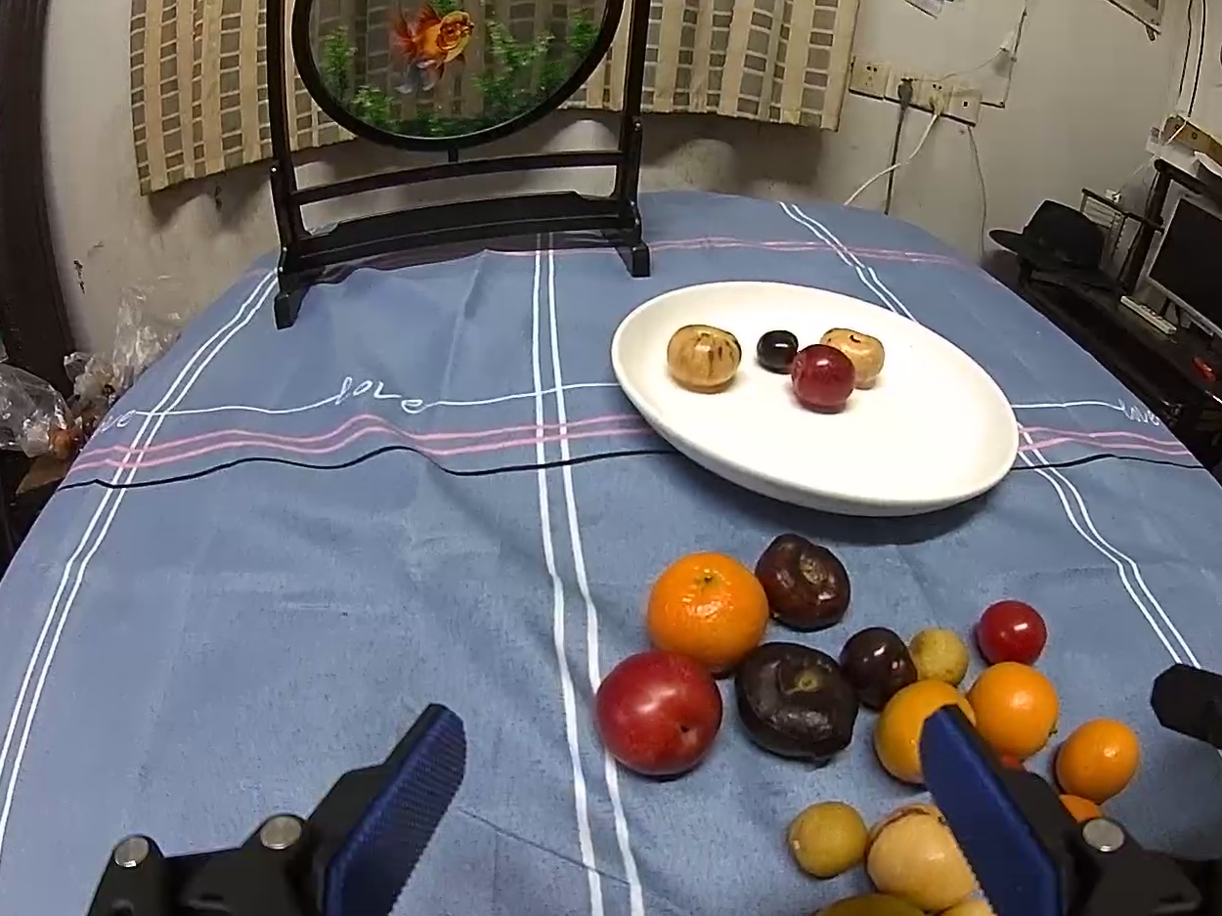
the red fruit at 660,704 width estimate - 4.1 cm
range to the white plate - 35.4 cm
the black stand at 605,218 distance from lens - 52.9 cm
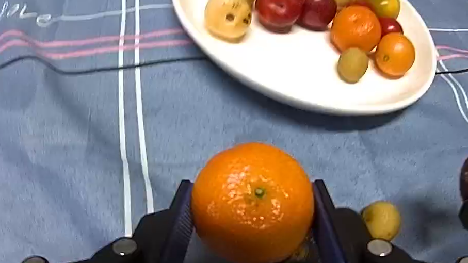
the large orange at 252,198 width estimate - 4.3 cm
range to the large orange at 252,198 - 9.7 cm
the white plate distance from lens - 25.4 cm
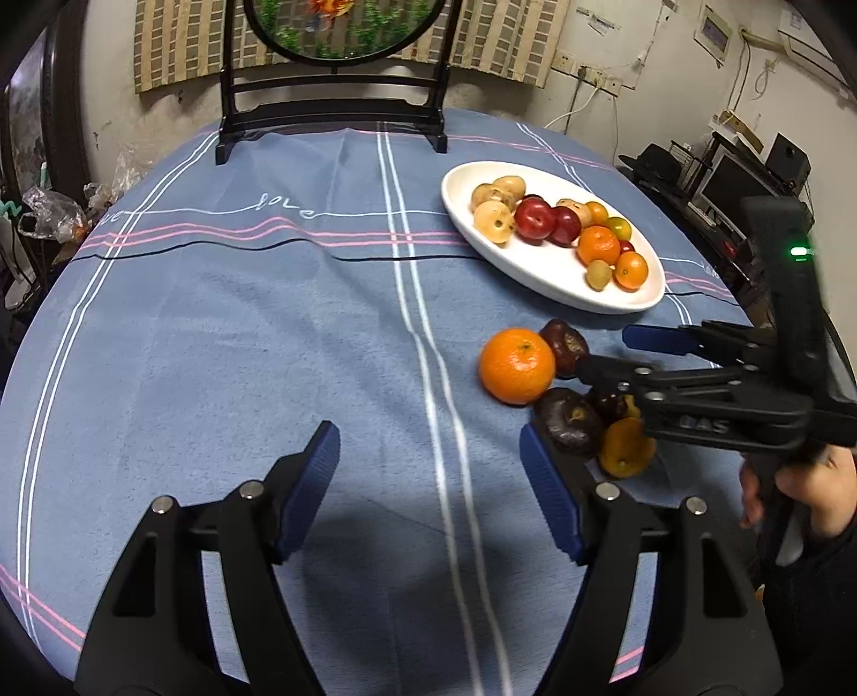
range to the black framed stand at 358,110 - 42.3 cm
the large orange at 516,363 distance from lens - 17.7 cm
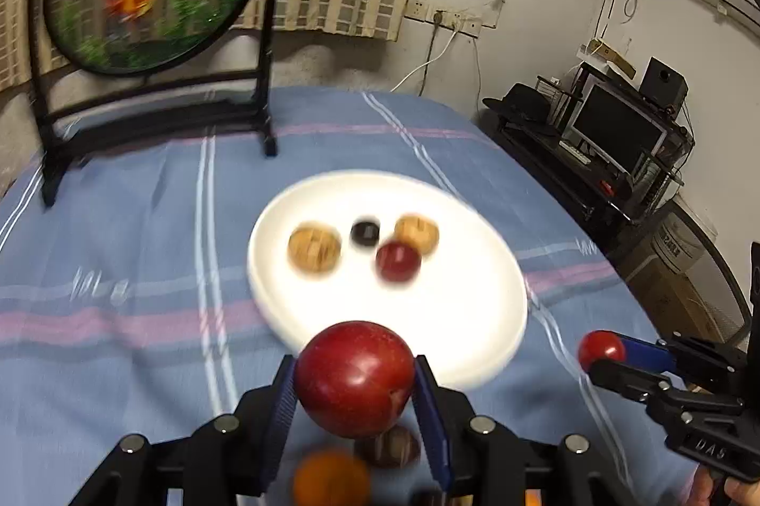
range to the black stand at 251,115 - 41.8 cm
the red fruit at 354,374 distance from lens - 9.7 cm
